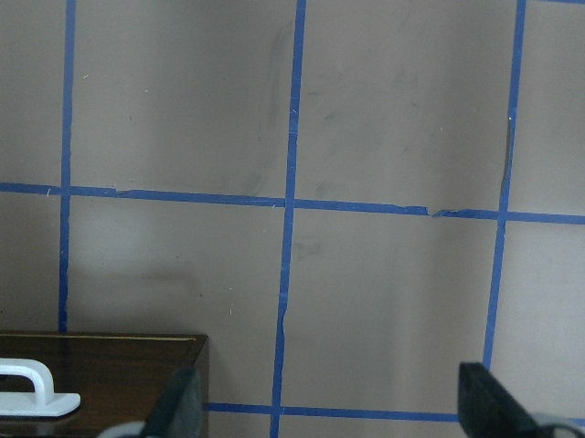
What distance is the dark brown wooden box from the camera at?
The depth is 36.8 centimetres.
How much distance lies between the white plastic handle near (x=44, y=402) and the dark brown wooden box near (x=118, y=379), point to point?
6.7 centimetres or so.
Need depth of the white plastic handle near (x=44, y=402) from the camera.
Roughly 30.9 centimetres.
